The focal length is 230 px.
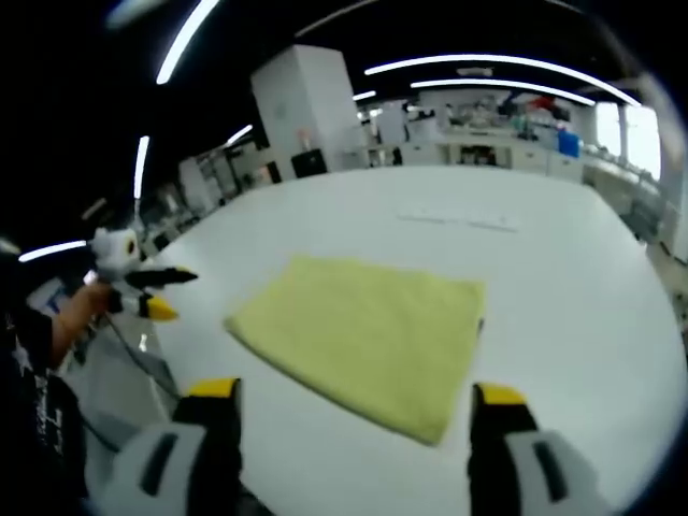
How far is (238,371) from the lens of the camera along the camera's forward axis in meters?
0.27

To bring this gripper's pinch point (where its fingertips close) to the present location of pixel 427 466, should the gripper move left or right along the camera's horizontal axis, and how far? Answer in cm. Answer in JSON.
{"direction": "right", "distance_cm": 5.4}

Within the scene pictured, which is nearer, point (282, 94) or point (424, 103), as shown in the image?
point (282, 94)

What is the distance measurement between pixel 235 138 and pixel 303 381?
267.86 inches

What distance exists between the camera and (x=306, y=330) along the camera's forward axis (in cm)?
30.8

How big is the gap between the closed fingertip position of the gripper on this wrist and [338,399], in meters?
0.12

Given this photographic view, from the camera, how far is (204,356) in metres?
0.31

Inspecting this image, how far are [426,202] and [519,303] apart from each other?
419 mm

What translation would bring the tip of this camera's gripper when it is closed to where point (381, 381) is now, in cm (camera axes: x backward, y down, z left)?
(-9.4, 5.3, -2.0)

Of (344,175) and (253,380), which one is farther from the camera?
(344,175)

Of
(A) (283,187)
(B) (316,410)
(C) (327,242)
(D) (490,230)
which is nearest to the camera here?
(B) (316,410)

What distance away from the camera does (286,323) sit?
0.33m

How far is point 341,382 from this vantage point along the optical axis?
9.15 inches

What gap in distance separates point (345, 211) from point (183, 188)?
19.801ft

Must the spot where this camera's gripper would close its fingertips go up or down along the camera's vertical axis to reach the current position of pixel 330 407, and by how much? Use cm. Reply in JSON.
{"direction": "down", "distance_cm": 8.0}

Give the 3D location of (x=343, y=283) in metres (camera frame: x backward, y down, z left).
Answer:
(-0.373, 0.007, 0.014)

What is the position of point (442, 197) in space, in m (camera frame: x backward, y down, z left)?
(-0.596, -0.241, -0.266)

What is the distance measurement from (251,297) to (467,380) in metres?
0.39

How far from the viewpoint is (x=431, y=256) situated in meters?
0.38

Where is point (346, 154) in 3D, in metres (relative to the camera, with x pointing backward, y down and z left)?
(-2.745, -1.708, 0.071)

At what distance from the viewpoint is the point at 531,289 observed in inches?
10.03

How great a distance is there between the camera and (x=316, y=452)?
0.17 metres

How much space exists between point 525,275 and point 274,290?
0.44 metres

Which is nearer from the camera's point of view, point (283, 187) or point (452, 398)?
point (452, 398)

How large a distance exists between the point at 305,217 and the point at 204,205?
229.46 inches

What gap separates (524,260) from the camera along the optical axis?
30.6 centimetres

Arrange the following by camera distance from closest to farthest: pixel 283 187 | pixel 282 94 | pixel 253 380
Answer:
pixel 253 380 → pixel 283 187 → pixel 282 94
